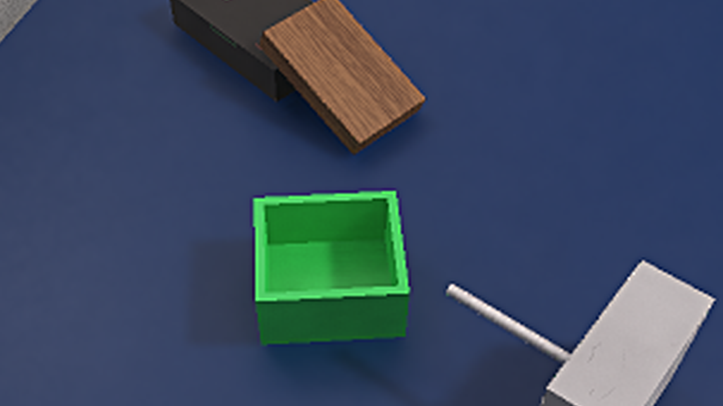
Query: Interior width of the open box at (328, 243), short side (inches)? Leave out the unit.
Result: 2.2
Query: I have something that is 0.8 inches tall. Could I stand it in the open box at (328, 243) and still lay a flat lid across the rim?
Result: Yep.
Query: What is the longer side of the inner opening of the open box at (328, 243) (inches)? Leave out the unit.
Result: 2.5
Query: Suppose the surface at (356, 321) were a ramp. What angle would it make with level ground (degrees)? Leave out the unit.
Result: 90
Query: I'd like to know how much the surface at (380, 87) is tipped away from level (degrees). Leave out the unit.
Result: 21
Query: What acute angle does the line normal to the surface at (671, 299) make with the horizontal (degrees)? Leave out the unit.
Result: 90
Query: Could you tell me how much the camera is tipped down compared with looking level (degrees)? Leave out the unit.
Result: 48
